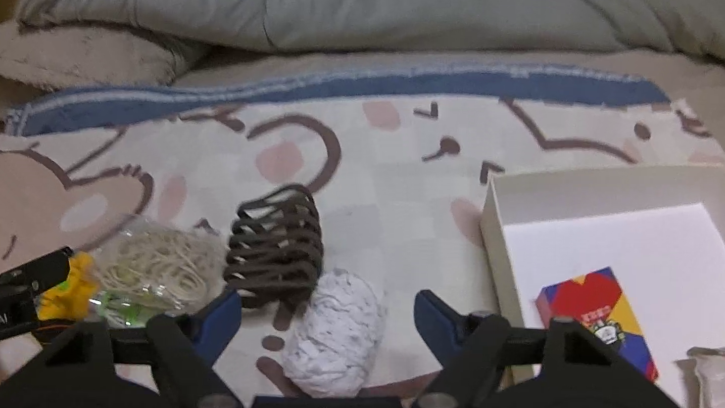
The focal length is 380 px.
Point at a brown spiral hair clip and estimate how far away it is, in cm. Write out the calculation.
Pixel: (276, 241)
Edges: (228, 248), (322, 242)
Apparent size = √((322 − 228)² + (248 − 242)²) = 94 px
Actual size ≈ 5.9 cm
Depth = focal length × actual size ÷ apparent size = 380 × 5.9 ÷ 94 = 23.9 cm
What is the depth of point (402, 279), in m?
0.244
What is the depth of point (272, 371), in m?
0.212
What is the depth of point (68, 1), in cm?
37.4
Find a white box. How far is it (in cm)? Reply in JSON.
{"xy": [548, 232], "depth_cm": 25.0}
